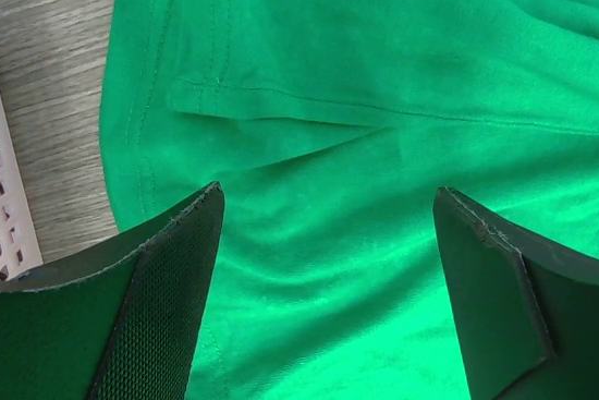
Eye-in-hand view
If the robot picked up the white basket at pixel <15, 244>, which horizontal direction would it need to carry it to reach the green cloth at pixel <310, 59>?
A. left B. right
B
On the screen, to get to the green cloth at pixel <310, 59>, which vertical direction does the white basket at pixel <15, 244> need to take?
A. up B. down
A
